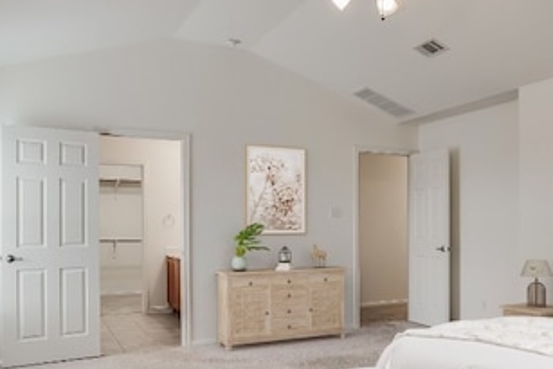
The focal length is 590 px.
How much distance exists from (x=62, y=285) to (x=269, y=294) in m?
1.99

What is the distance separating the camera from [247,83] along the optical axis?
276 inches

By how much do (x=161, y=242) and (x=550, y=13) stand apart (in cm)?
676

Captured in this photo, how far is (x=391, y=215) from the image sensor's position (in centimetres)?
914

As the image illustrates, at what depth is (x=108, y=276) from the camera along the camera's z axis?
1053 cm

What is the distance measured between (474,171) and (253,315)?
3.02 meters

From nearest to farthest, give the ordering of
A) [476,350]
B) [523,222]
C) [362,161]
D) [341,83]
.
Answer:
[476,350] → [523,222] → [341,83] → [362,161]

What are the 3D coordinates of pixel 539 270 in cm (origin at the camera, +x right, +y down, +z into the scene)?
(234, 77, 495)

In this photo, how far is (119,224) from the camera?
10.6 m

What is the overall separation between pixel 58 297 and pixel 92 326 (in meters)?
0.42

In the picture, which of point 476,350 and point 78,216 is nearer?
point 476,350

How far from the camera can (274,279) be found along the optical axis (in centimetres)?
646

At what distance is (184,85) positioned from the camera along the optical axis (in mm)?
6759

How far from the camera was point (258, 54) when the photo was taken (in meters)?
7.04

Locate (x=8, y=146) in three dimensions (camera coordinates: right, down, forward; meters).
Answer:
(-2.40, -0.32, 5.98)

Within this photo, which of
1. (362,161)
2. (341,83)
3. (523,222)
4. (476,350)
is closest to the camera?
(476,350)

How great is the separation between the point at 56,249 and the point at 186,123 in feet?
5.97

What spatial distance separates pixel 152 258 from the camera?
941cm

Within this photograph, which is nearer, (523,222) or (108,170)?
(523,222)

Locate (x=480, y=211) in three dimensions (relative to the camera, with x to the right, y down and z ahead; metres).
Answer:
(2.36, 0.31, 6.61)

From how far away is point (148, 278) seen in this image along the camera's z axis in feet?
30.8

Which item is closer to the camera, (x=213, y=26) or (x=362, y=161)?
(x=213, y=26)

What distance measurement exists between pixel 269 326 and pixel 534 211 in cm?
301
